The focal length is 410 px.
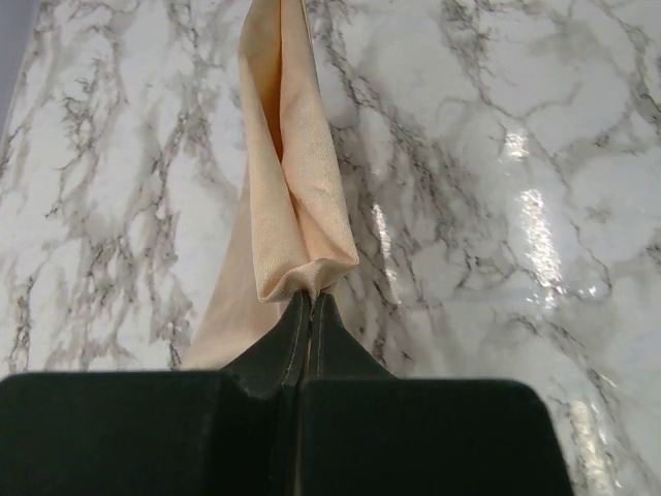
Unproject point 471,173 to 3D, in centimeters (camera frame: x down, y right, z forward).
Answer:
(-6.2, 10.7, 31.3)

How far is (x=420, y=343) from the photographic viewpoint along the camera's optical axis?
0.282m

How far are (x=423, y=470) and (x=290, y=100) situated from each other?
0.632 ft

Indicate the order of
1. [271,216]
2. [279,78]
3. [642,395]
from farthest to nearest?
[642,395] > [279,78] > [271,216]

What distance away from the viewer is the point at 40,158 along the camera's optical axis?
16.92 inches

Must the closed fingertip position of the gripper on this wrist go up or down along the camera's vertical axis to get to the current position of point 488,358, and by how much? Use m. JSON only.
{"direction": "down", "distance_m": 0.052}

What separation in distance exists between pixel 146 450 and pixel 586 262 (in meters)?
0.308

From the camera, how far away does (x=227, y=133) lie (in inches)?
15.00

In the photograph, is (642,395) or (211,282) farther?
(211,282)

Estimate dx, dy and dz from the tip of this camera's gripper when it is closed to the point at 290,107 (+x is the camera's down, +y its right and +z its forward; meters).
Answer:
(-0.089, -0.014, 0.047)

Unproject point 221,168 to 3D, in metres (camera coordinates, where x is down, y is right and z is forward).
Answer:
(-0.077, -0.102, 0.370)

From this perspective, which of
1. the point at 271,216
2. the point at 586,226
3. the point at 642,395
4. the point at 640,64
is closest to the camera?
the point at 271,216

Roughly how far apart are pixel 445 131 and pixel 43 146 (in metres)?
0.420

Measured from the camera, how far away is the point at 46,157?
1.404ft

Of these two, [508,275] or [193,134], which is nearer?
[508,275]

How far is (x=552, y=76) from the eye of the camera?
325 mm

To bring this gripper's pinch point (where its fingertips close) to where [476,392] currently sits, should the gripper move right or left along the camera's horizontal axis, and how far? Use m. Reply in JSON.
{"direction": "right", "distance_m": 0.018}

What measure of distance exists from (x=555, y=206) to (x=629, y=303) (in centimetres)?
8.0

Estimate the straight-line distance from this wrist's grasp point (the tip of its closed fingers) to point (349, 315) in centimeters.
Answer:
15.4

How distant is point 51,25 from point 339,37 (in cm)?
38.5

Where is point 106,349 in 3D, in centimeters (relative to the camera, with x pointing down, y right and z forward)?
(8.1, -19.0, 33.7)

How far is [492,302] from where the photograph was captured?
28.0cm

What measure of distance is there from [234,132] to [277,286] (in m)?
0.274

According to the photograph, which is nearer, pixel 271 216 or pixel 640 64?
pixel 271 216

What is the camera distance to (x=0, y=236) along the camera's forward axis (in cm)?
40.7

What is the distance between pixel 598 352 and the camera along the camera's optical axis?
0.256 metres

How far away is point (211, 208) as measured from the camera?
0.358 meters
